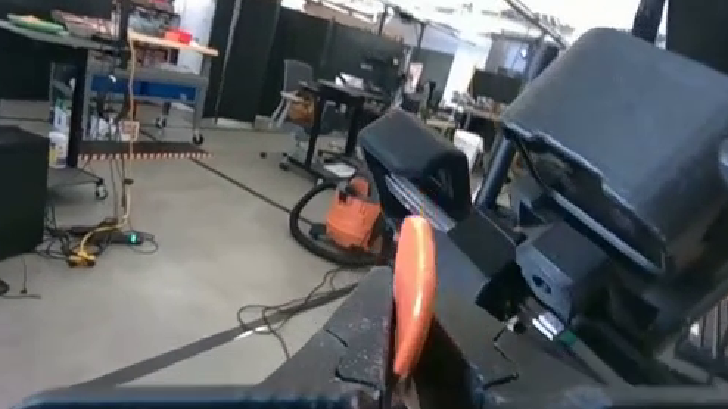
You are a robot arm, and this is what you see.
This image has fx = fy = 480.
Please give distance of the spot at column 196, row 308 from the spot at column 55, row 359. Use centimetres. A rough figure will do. 64 centimetres
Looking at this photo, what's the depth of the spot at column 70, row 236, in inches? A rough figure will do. 100 inches
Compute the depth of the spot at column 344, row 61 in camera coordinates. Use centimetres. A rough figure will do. 509 centimetres
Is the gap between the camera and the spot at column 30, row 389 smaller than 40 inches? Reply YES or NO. NO
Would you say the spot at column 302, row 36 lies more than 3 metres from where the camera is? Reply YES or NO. YES
